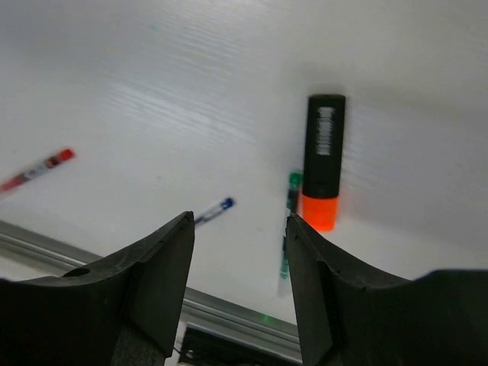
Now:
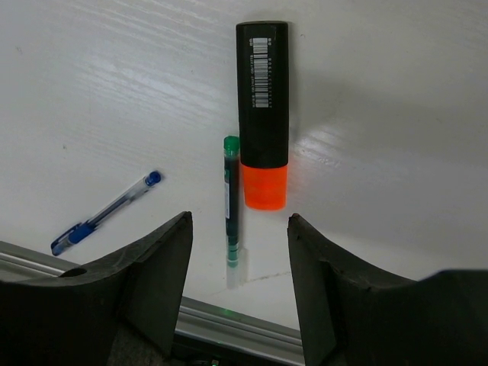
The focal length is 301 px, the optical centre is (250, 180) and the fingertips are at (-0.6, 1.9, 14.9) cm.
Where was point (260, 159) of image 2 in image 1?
[316, 191]
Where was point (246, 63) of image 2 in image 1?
[313, 123]
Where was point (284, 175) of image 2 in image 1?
[334, 205]
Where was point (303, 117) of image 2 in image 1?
[354, 162]
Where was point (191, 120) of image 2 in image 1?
[265, 160]
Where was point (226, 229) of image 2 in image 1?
[283, 245]
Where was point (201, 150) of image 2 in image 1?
[270, 183]
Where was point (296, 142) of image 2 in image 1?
[347, 180]
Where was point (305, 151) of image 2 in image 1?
[353, 187]
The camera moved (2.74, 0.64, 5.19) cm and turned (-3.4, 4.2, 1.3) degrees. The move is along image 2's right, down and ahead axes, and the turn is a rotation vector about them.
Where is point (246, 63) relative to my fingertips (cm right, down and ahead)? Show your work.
Match in image 1: (313, 123)
Lens distortion: small
Corrected for the turn = (313, 123) rotated by (3.4, -4.2, -1.3) degrees = (289, 104)
Parallax in x = 289 - 246 = 43 px
Pixels from centre = 289 - 250 = 39 px
Depth = (focal length * move right - pixels from centre * move ahead) / parallax = (301 * 2.74 - 39 * 5.19) / 43 = (824.74 - 202.41) / 43 = 622.33 / 43 = 14.5 cm
Right of the camera = (x - centre x) * depth / focal length = (246 - 250) * 14.5 / 301 = -0.2 cm
Down from the camera = (y - centre y) * depth / focal length = (63 - 180) * 14.5 / 301 = -5.6 cm
Offset = (right, down, depth) - fingertips = (-0.2, -5.6, 14.5) - (-0.6, 1.9, 14.9) = (0.4, -7.5, -0.4) cm
Between the fingers? no
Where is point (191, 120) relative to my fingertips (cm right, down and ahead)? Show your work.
Match in image 1: (265, 160)
Lens distortion: small
Corrected for the turn = (265, 160) rotated by (3.4, -4.2, -1.3) degrees = (242, 142)
Parallax in x = 242 - 191 = 51 px
Pixels from centre = 242 - 250 = -8 px
Depth = (focal length * move right - pixels from centre * move ahead) / parallax = (301 * 2.74 - (-8) * 5.19) / 51 = (824.74 - (-41.52)) / 51 = 866.26 / 51 = 17.0 cm
Right of the camera = (x - centre x) * depth / focal length = (191 - 250) * 17.0 / 301 = -3.3 cm
Down from the camera = (y - centre y) * depth / focal length = (120 - 180) * 17.0 / 301 = -3.4 cm
Offset = (right, down, depth) - fingertips = (-3.3, -3.4, 17.0) - (-0.6, 1.9, 14.9) = (-2.7, -5.3, 2.1) cm
Between the fingers? no
